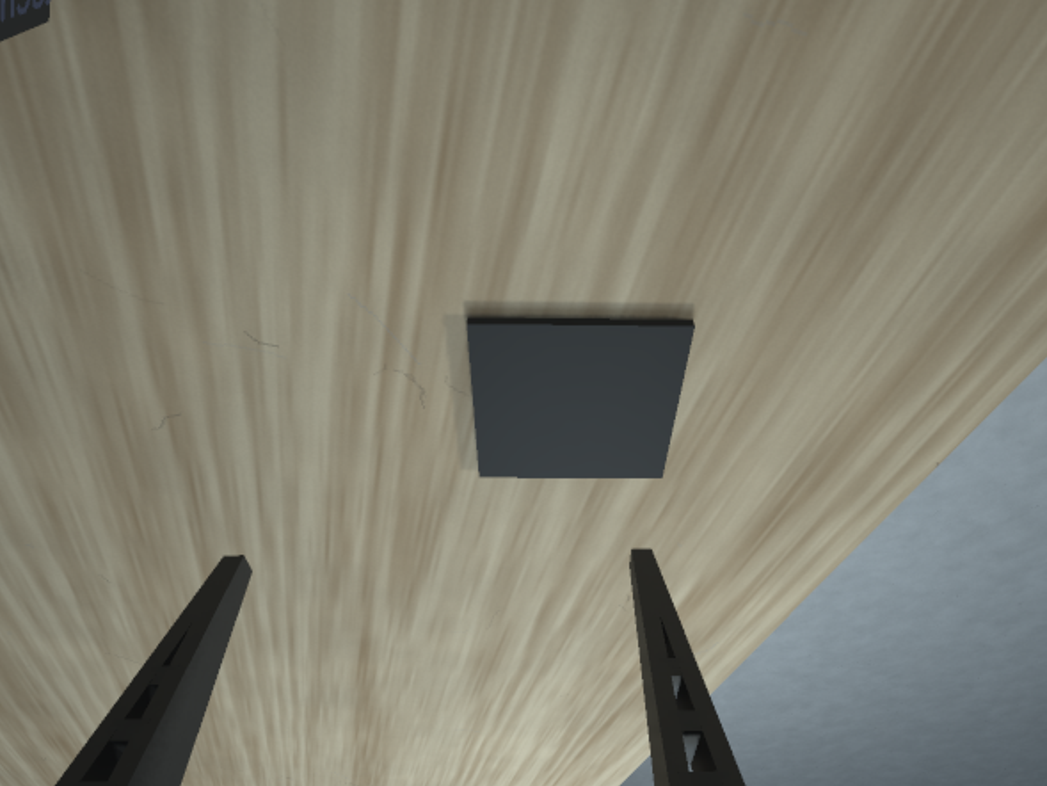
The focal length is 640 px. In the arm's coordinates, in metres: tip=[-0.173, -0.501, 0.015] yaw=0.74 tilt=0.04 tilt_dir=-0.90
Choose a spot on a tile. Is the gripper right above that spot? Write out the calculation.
Tile: at (576, 395)
Spot straight below the gripper: (467, 350)
Gap right in the image ≈ 0.030 m
Gap up in the image ≈ -0.014 m
Image right, in the arm's axes = (cos(yaw), sin(yaw)) = (cos(0.74), sin(0.74)) = (0.738, 0.674)
Image up, in the arm's axes = (-sin(yaw), cos(yaw)) = (-0.674, 0.738)
Move = gap right * image right + gap up * image up = 0.030 * (0.738, 0.674) + (-0.014) * (-0.674, 0.738) = (0.032, 0.010) m
Goal = tip + move = (-0.173, -0.501) + (0.032, 0.010) = (-0.141, -0.491) m
Distance to move = sqrt(0.032^2 + 0.010^2) = 0.034 m
Lined up (within 0.02 m)? 0.034 >= 0.02, so no
